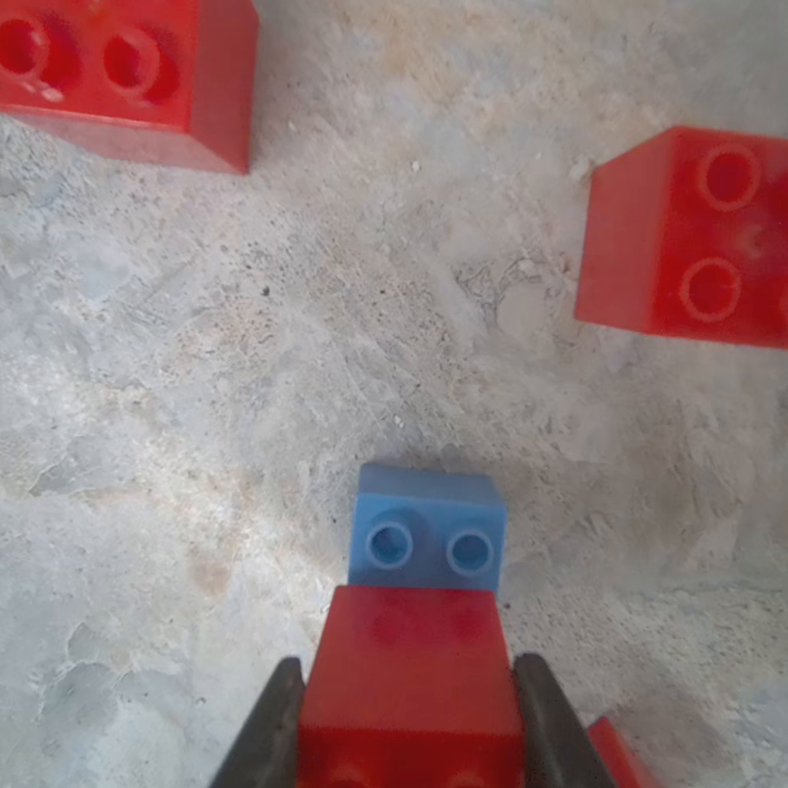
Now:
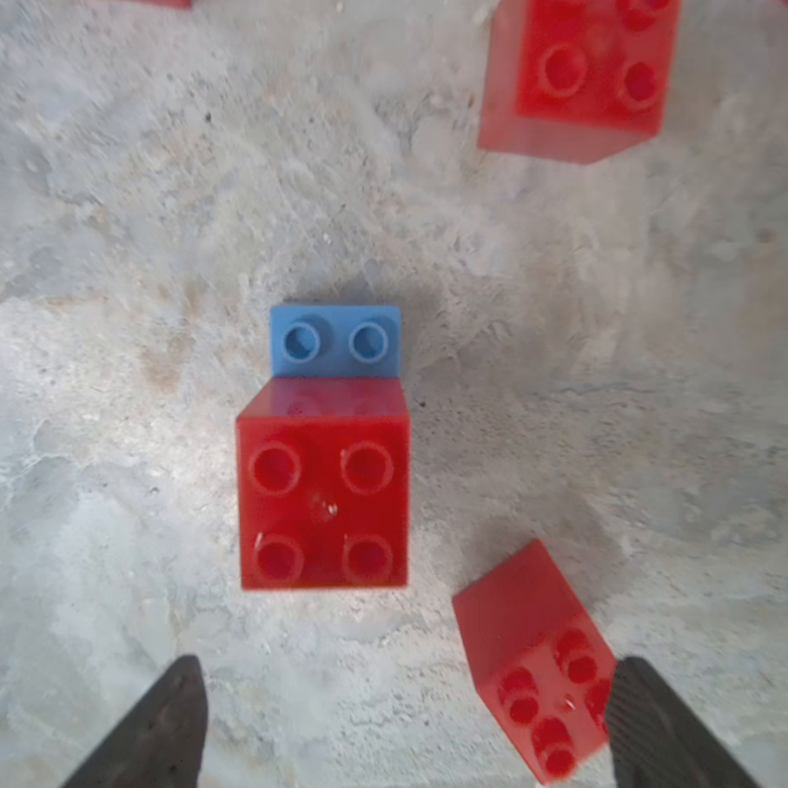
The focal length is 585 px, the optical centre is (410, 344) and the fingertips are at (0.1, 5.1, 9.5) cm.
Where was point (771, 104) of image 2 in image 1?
out of view
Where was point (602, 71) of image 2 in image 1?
[762, 288]
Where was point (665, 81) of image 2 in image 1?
out of view
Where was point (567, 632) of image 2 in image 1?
out of view
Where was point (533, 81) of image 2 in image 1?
[673, 298]
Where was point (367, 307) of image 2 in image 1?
[467, 504]
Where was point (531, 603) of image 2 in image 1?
out of view
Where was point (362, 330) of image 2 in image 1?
[465, 538]
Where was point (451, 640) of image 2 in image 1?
out of view
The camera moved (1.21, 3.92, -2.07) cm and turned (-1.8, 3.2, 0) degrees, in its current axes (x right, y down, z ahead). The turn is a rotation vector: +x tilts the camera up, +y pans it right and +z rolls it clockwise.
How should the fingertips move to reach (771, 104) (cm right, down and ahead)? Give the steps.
Same point in image 1: out of view, so can't triangulate
Depth ≈ 16.2 cm
Right of the camera ≈ 10.0 cm
Down from the camera ≈ -6.2 cm
From the fingertips = (right, down, depth) - fingertips = (10.0, -6.2, 16.2) - (0.1, 5.1, 9.5) = (9.9, -11.3, 6.7) cm
Would the fingertips close on that exact spot? no
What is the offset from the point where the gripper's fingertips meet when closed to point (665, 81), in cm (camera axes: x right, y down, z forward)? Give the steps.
Same point in image 1: out of view, so can't triangulate
Depth ≈ 12.1 cm
Right of the camera ≈ 5.3 cm
Down from the camera ≈ -5.1 cm
From the fingertips = (right, down, depth) - fingertips = (5.3, -5.1, 12.1) - (0.1, 5.1, 9.5) = (5.2, -10.2, 2.6) cm
Would the fingertips close on that exact spot? no
